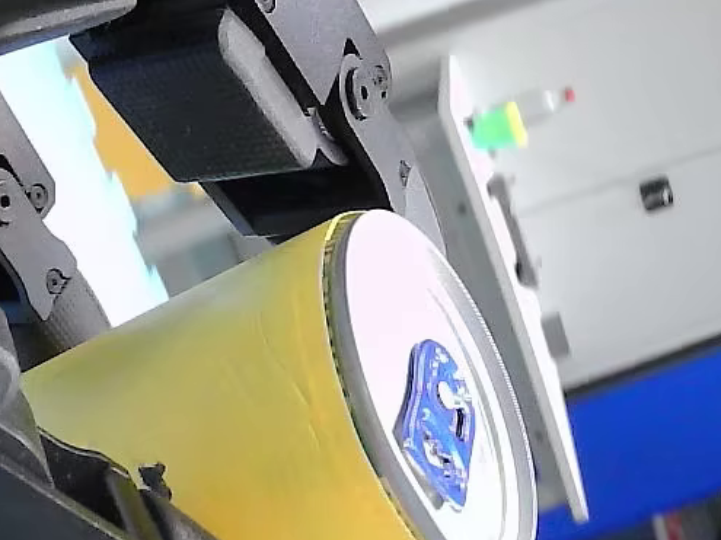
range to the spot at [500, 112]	1.8m.
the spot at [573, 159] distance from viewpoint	2.4m.
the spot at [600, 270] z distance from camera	2.5m.
